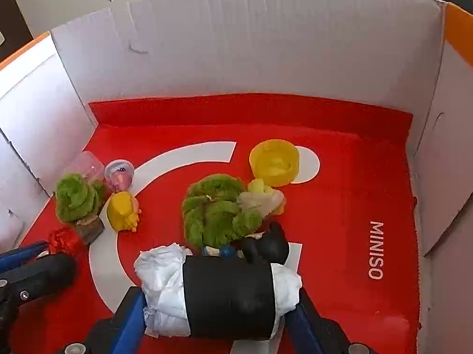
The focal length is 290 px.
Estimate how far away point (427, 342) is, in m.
0.097
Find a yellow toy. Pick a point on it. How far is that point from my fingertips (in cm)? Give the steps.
Where the fingertips would meet: pixel (217, 299), depth ≈ 12.9 cm
Yellow toy: pixel (124, 210), depth ≈ 15.9 cm
Forward = object depth − fingertip depth = 15.9 − 12.9 = 3.0 cm
Right of the fingertips ≈ -5.3 cm
Down from the fingertips ≈ -4.1 cm
Total distance = √(forward² + right² + down²) = √(3.0² + (-5.3)² + (-4.1)²) = 7.3 cm
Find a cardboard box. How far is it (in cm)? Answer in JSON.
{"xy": [417, 90], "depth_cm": 13.1}
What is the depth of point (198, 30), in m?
0.158
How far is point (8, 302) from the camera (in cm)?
9.9
